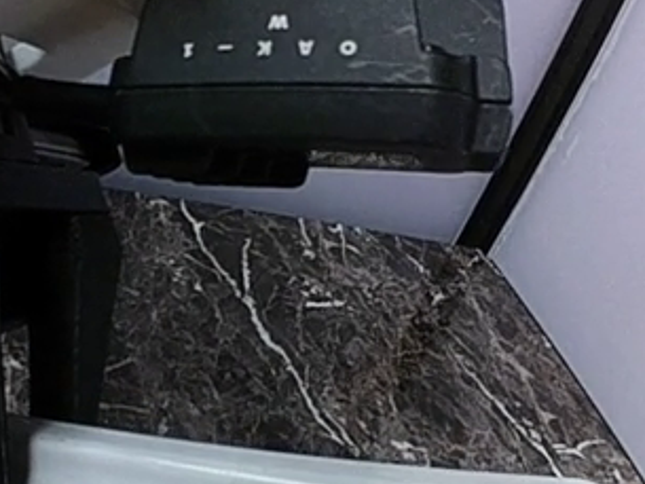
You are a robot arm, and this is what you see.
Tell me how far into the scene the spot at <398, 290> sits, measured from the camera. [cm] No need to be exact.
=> roughly 66 cm
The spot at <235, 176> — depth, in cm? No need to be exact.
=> roughly 10 cm
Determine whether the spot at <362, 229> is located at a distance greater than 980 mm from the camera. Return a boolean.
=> false
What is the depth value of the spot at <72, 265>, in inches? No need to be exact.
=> roughly 5 in
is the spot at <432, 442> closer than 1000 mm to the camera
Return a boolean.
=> true
